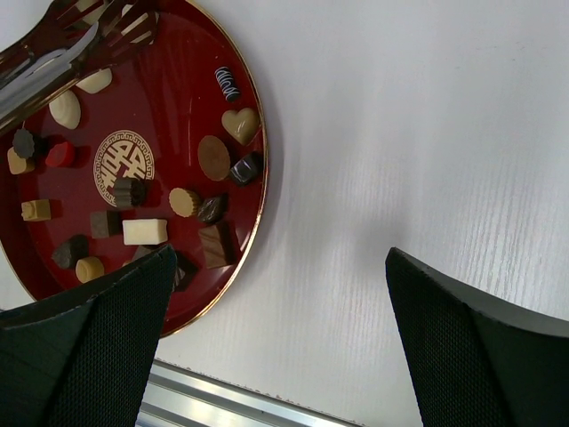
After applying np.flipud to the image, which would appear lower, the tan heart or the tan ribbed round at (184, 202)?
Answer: the tan heart
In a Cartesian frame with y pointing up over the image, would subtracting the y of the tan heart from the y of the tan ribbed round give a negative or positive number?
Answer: negative
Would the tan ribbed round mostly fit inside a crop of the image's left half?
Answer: yes
